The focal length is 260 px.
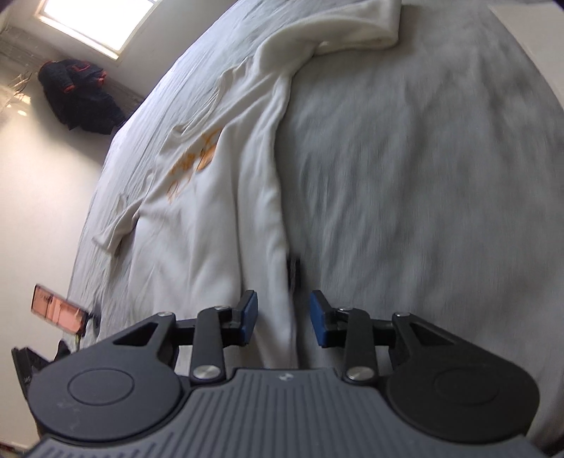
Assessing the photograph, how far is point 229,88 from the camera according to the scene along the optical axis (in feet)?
1.206

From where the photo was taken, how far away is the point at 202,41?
0.937 meters

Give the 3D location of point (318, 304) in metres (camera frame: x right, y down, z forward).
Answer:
(0.015, 0.031, 0.111)

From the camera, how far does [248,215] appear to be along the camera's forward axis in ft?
0.717

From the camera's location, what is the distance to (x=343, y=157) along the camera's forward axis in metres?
0.181

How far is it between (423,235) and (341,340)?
0.244 feet

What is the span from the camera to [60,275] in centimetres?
143.7

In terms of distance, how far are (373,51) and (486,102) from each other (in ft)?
0.439

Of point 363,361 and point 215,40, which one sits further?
point 215,40

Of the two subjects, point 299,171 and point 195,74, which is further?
point 195,74

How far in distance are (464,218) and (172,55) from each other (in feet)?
9.184

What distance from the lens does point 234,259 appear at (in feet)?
0.680

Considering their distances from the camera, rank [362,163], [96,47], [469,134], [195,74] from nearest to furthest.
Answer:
[469,134] → [362,163] → [195,74] → [96,47]

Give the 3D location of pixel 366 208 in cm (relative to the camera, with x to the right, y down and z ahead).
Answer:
(5.1, -1.6, 15.6)

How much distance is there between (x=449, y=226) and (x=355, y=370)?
0.101 meters

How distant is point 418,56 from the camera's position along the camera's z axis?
161 millimetres

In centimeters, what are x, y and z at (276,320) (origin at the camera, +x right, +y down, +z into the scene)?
(-0.5, 5.1, 14.7)

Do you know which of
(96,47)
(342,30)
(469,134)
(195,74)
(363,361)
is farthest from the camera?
(96,47)

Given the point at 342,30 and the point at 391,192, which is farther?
the point at 342,30

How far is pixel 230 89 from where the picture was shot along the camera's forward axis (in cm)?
36.6

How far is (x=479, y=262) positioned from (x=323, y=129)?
157 millimetres

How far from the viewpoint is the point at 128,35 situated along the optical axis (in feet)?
5.522

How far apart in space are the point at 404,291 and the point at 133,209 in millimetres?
481
